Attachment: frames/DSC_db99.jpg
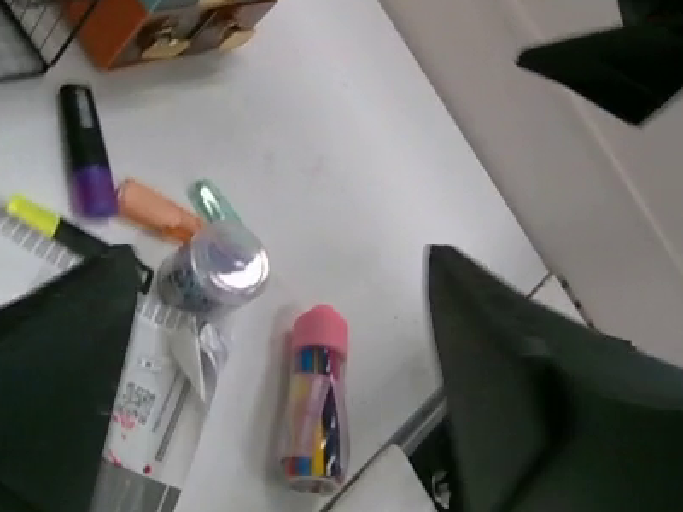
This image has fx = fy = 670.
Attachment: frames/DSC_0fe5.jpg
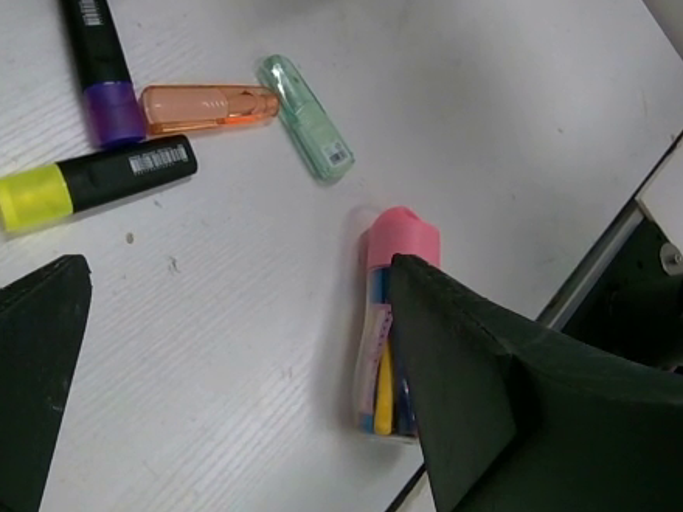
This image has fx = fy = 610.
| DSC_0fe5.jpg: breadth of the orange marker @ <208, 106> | 2.6 centimeters |
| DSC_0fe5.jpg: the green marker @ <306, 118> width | 2.7 centimeters |
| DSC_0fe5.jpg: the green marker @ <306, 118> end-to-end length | 8.7 centimeters |
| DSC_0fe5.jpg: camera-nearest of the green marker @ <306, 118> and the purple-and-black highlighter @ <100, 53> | the purple-and-black highlighter |
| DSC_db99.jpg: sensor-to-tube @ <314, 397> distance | 44.7 centimeters |
